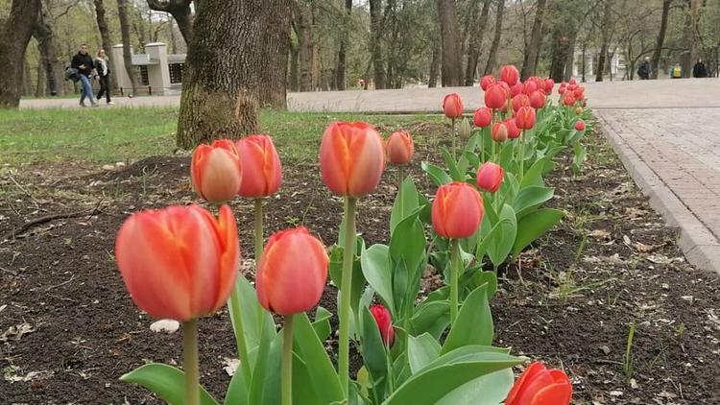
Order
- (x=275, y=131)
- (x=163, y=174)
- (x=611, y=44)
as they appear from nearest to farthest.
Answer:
1. (x=163, y=174)
2. (x=275, y=131)
3. (x=611, y=44)

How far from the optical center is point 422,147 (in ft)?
20.8

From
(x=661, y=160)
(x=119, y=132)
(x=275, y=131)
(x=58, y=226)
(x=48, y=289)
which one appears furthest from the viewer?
(x=119, y=132)

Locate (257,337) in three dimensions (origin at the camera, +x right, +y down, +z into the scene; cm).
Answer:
(-21, 27, 134)

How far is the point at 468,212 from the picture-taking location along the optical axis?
4.13 feet

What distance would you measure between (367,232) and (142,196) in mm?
1564

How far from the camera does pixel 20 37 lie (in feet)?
48.3

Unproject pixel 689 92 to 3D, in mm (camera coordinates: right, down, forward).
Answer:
(7533, -2511, 15039)

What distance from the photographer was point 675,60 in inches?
2031

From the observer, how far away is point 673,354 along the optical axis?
2162 mm

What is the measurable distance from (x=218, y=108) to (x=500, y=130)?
3070 millimetres

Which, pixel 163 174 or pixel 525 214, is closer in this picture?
pixel 525 214

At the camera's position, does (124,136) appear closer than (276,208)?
No

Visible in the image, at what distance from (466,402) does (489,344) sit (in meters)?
0.25

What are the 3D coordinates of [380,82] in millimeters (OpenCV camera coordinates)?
(994, -5805, 31719)

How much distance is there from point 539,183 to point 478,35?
30581mm

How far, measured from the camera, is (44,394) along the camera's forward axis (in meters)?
1.89

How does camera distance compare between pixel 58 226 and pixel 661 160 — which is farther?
pixel 661 160

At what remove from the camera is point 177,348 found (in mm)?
2156

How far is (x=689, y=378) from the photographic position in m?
2.03

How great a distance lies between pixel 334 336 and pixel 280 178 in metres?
1.31

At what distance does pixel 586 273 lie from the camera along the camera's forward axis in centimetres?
293

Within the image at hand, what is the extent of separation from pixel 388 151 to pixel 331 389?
2.82ft
